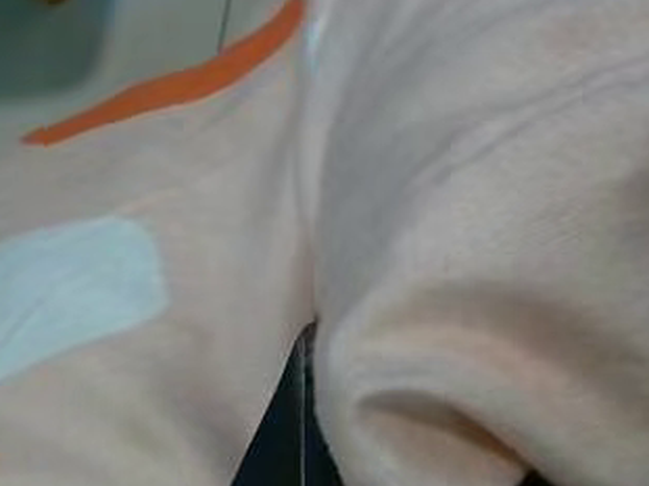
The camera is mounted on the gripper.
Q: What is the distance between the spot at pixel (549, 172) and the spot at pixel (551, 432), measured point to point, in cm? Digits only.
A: 2.0
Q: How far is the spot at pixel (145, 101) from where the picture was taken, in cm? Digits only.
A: 15.5
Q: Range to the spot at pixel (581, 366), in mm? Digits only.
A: 64
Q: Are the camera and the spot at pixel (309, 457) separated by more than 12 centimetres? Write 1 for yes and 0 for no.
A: 0
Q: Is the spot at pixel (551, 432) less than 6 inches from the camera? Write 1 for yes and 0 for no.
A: 1
